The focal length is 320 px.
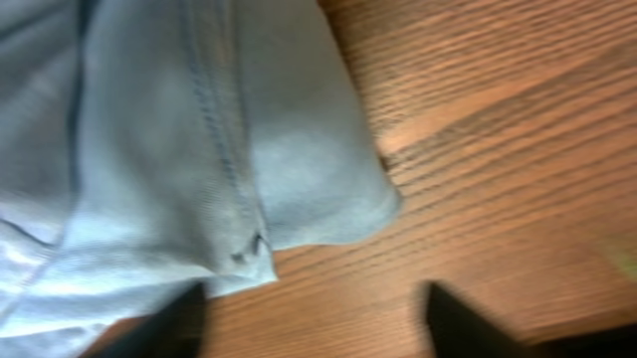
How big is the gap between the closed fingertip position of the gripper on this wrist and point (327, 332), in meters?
0.124

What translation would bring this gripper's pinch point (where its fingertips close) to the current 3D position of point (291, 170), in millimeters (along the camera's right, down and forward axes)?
(-9, -37, 25)

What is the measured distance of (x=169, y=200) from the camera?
124 millimetres

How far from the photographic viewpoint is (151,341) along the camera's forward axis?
0.065m

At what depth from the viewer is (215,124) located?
10.9 centimetres

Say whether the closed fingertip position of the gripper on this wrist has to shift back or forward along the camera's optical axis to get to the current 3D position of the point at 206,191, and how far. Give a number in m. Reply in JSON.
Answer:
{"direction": "forward", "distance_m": 0.028}

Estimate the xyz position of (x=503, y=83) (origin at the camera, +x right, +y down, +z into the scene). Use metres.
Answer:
(0.068, -0.034, 0.116)

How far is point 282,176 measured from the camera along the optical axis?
4.74 inches

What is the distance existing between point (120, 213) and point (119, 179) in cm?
1.5

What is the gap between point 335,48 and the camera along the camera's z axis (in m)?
0.103

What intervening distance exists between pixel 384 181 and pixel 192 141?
77 mm

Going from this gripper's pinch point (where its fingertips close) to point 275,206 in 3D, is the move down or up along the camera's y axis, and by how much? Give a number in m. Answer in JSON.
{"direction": "up", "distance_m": 0.023}

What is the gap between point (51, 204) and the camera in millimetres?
119

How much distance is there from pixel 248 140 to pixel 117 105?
0.043 meters

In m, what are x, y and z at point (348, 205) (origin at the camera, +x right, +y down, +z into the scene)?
(0.014, 0.011, 0.133)

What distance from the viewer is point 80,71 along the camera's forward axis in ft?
0.330

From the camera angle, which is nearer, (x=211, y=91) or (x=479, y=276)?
(x=211, y=91)

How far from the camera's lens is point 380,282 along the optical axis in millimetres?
177

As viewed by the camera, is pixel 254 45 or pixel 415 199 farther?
pixel 415 199

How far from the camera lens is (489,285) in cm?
18.4

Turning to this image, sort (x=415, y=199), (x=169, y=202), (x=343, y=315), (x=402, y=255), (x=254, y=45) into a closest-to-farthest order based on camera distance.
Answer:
(x=254, y=45)
(x=169, y=202)
(x=415, y=199)
(x=402, y=255)
(x=343, y=315)

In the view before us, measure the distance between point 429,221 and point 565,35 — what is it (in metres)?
0.087

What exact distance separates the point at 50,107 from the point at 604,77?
19.3 cm

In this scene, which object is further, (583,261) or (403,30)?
(583,261)

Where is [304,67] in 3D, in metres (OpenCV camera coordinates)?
(-0.004, -0.035, 0.103)

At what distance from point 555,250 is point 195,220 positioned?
7.14 inches

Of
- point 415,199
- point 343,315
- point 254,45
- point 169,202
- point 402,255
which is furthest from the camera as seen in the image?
point 343,315
